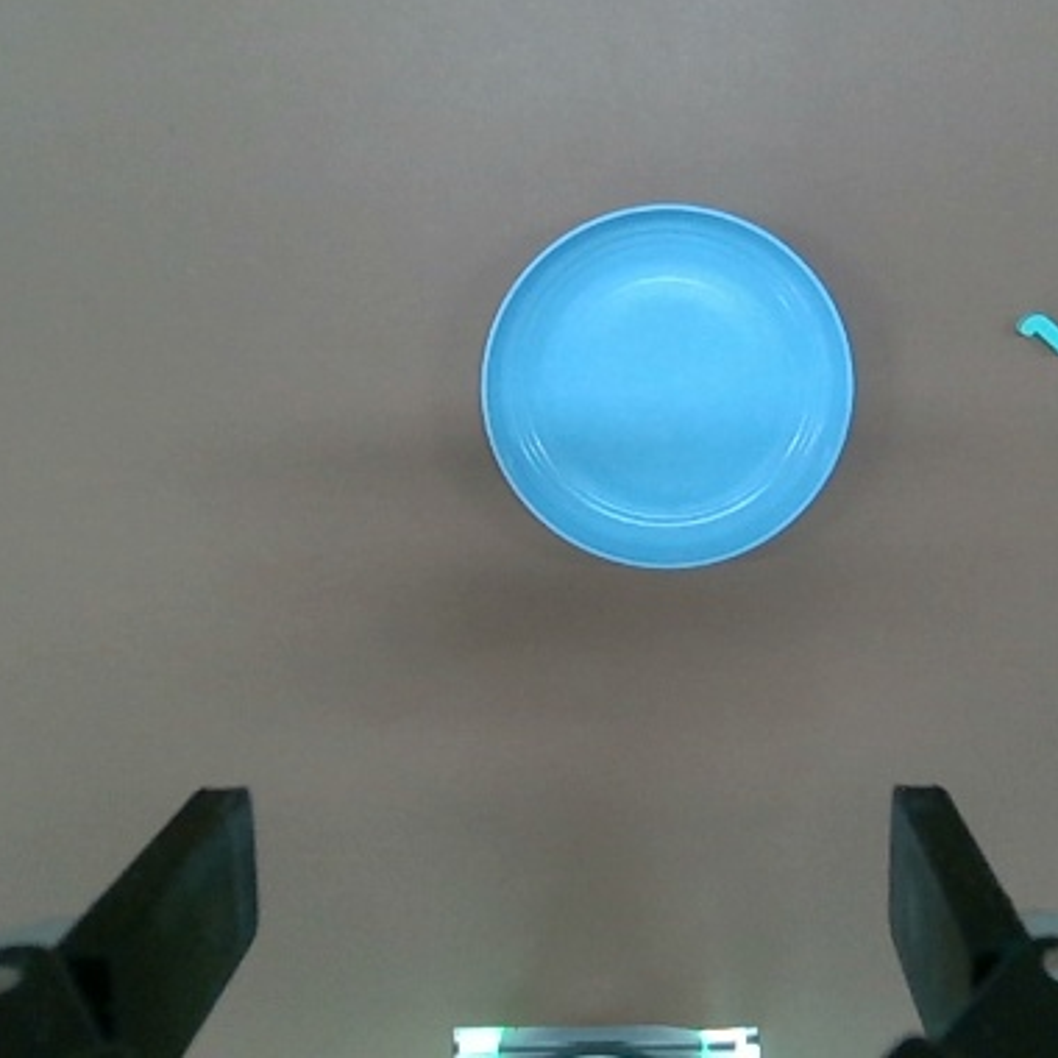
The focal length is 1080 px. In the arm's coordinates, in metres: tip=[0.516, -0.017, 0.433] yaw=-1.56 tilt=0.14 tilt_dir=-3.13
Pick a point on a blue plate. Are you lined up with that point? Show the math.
Blue plate: pixel (669, 354)
Where the gripper would land: (623, 333)
Gap right in the image ~ 0.024 m
Gap up in the image ~ -0.012 m
Image right, in the arm's axes = (cos(yaw), sin(yaw)) = (cos(-1.56), sin(-1.56)) = (0.011, -1.000)
Image up, in the arm's axes = (-sin(yaw), cos(yaw)) = (1.000, 0.011)
Move = gap right * image right + gap up * image up = 0.024 * (0.011, -1.000) + (-0.012) * (1.000, 0.011) = (-0.012, -0.024) m
New position = tip + move = (0.516, -0.017) + (-0.012, -0.024) = (0.504, -0.041) m
Distance to move = sqrt((-0.012)**2 + (-0.024)**2) = 0.027 m
Lined up (within 0.02 m)? 0.027 >= 0.02, so no
